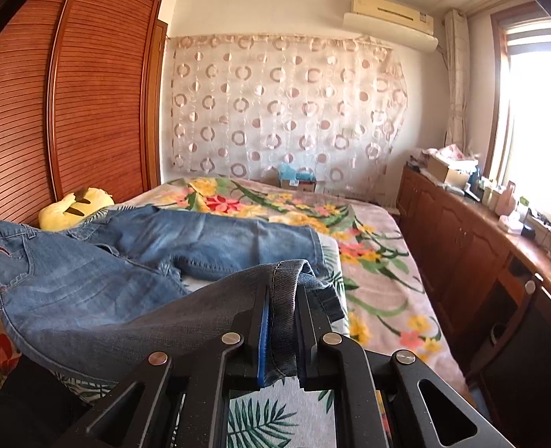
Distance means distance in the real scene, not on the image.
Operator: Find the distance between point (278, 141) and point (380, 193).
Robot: roughly 3.5 ft
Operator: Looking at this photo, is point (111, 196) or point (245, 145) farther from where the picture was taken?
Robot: point (245, 145)
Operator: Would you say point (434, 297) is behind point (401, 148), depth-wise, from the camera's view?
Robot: no
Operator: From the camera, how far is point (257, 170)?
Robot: roughly 7.3 ft
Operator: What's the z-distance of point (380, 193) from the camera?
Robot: roughly 6.9 ft
